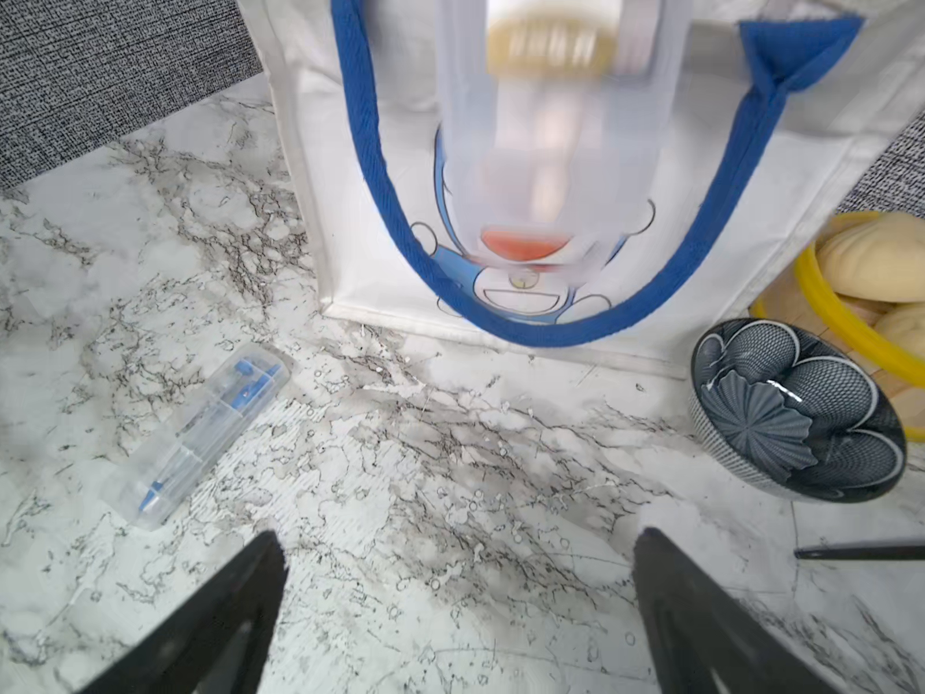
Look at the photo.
- How much farther forward along the gripper's pointing direction is the bag at (349,240) than the fingertips (m)?
- about 0.217 metres
- How far forward until the jaws are level with the cartoon cat at (517,295) (m)?
- about 0.188 metres
- Sideways adjustment for the black stick at (907,550) (m)?
- 0.279 metres to the right
- fingertips to the dark bowl at (794,414) under 0.7 metres? (Y/N)
- Y
- How much farther forward along the gripper's pointing direction is the black stick at (907,550) than the fingertips (m)?
- about 0.101 metres
- what's the side-to-side gap from the fingers to the bag at (349,240)
Answer in m.
- 0.080 metres to the left
